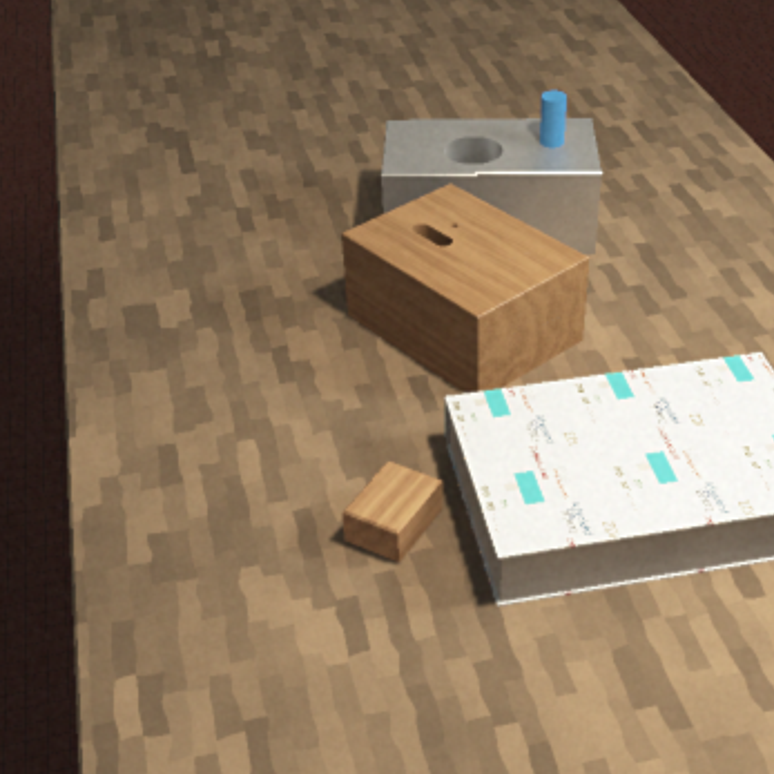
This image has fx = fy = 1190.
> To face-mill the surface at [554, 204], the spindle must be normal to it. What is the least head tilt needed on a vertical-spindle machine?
approx. 90°
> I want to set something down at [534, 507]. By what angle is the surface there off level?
approx. 0°
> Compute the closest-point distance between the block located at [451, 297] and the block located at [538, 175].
approx. 10 mm
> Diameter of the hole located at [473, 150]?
approx. 37 mm
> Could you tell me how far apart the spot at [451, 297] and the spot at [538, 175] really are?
approx. 144 mm
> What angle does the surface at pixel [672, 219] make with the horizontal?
approx. 0°
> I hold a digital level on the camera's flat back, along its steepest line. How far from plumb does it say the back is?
approx. 38°
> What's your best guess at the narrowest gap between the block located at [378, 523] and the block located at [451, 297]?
approx. 85 mm
